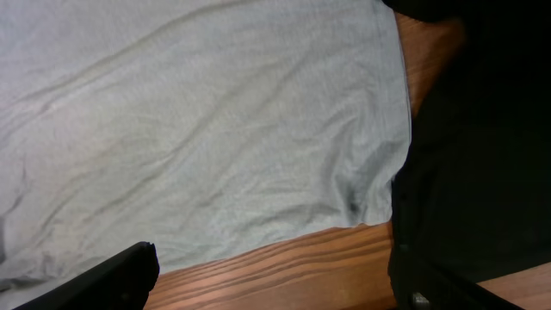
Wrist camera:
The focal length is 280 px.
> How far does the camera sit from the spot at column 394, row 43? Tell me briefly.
The camera is separated from the spot at column 394, row 43 by 25.2 cm.
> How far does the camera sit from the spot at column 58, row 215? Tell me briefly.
The camera is separated from the spot at column 58, row 215 by 36.5 cm.
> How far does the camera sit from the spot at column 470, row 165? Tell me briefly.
The camera is separated from the spot at column 470, row 165 by 27.2 cm.
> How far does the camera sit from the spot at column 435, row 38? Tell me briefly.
The camera is separated from the spot at column 435, row 38 by 24.8 cm.
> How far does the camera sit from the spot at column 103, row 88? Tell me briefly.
The camera is separated from the spot at column 103, row 88 by 30.1 cm.
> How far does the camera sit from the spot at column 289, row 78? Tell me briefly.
The camera is separated from the spot at column 289, row 78 by 27.4 cm.
